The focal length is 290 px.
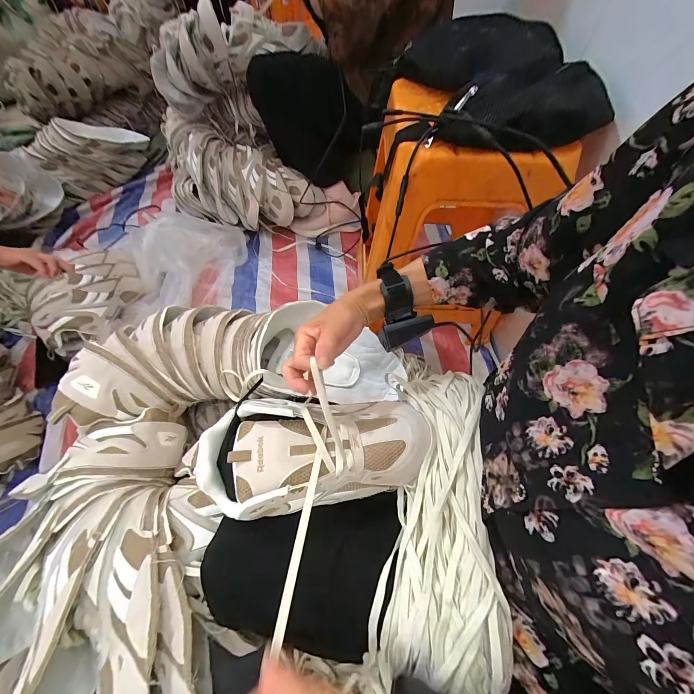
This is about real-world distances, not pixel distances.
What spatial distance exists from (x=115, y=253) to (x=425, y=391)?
95.2 cm

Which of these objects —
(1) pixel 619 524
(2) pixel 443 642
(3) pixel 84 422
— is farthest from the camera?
(3) pixel 84 422

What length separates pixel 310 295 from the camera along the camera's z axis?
88.2 cm

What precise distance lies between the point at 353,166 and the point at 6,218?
1007 mm

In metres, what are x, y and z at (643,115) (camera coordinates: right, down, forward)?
(0.582, -0.454, 0.571)

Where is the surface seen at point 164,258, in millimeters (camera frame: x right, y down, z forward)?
(-487, -236, 780)

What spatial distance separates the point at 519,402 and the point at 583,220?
0.149 metres

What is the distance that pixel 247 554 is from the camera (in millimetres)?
333

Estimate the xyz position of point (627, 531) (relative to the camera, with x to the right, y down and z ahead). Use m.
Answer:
(0.158, 0.104, 0.164)

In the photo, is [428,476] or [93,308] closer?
[428,476]

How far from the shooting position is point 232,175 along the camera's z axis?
32.51 inches

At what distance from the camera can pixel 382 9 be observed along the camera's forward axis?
482 millimetres

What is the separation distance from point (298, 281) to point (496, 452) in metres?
0.744

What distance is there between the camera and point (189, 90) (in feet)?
2.379

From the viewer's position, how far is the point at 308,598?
1.205 ft

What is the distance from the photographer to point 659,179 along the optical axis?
172 millimetres

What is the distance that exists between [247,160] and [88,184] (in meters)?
0.579

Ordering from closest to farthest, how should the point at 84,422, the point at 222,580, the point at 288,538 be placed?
the point at 222,580 < the point at 288,538 < the point at 84,422

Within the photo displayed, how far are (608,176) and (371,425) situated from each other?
11.85 inches

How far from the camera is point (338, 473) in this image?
320mm

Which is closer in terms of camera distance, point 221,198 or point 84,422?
point 84,422

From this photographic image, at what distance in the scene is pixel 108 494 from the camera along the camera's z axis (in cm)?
36.5
